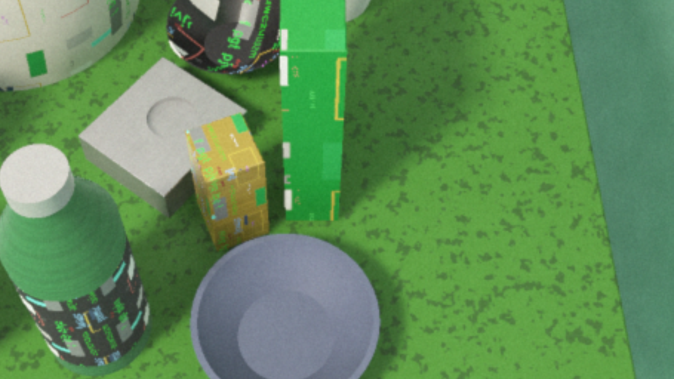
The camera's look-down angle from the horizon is 60°.
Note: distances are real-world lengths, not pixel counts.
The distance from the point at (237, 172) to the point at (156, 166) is 85 millimetres.
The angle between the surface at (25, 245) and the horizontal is 64°.
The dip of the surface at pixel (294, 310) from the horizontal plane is 0°.
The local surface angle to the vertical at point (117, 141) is 90°.
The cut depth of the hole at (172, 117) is 4 millimetres.
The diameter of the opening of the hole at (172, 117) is 32 millimetres.
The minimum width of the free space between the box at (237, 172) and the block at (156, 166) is 7 millimetres.
